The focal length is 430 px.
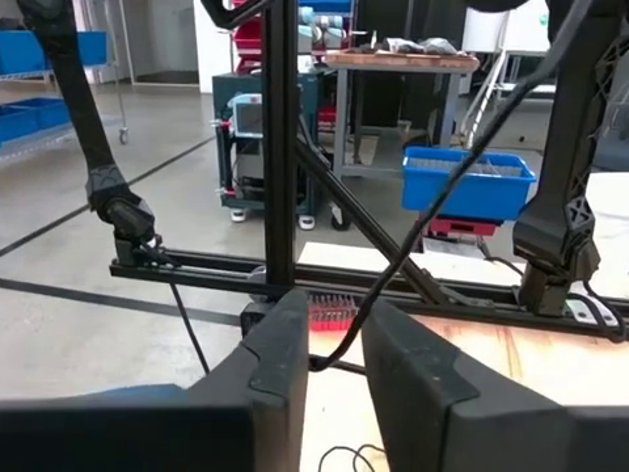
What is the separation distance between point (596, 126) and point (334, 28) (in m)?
2.889

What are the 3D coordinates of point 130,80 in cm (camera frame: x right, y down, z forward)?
(-273.2, -230.1, 615.2)

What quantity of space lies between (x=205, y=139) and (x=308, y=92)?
2384 mm

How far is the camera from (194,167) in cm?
354.7

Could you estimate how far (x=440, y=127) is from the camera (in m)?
2.509

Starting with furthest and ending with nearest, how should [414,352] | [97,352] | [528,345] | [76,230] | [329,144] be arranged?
[329,144] → [76,230] → [97,352] → [528,345] → [414,352]

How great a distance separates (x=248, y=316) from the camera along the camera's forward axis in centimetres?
57.5

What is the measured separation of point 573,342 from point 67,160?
404.8cm

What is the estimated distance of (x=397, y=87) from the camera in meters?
3.064

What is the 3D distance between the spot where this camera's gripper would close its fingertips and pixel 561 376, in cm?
49.1

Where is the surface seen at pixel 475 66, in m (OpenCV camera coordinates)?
(0.765, -0.812, 2.056)

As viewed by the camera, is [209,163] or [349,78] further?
[209,163]

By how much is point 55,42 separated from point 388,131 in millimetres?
2912

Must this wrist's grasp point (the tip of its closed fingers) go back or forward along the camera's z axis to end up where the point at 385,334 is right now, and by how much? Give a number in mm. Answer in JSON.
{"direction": "back", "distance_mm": 25}

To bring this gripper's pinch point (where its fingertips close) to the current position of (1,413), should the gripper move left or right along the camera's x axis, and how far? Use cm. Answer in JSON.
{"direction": "left", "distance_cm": 3.1}

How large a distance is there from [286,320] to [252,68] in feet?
8.549

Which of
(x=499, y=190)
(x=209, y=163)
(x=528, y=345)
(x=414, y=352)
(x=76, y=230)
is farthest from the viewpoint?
(x=209, y=163)

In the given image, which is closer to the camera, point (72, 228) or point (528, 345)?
point (528, 345)

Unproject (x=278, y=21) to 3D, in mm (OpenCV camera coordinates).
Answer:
(-40, -235, 462)

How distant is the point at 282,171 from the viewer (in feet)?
1.750

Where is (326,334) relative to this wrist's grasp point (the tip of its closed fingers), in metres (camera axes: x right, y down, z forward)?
(0.009, 0.108, 0.435)

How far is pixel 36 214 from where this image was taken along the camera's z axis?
2.610 m

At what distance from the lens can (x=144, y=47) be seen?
5829mm

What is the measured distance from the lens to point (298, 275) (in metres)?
0.648

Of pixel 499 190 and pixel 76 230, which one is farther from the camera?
pixel 76 230

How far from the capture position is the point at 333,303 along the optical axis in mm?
578

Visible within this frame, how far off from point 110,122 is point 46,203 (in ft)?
5.232
